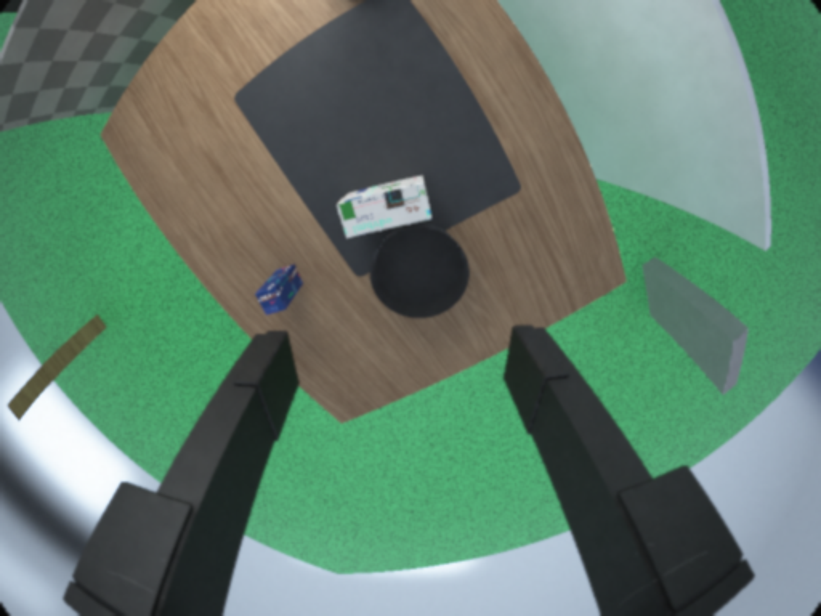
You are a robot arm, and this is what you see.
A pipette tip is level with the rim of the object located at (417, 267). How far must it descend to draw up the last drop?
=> 33 millimeters
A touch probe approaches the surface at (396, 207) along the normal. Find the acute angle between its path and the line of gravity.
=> 0 deg
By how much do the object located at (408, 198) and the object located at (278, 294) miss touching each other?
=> 111 millimeters
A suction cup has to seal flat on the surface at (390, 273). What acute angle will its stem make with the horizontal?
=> 90 deg
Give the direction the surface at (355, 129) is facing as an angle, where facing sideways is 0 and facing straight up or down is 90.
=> 90 deg
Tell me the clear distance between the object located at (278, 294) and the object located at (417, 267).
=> 107 millimeters
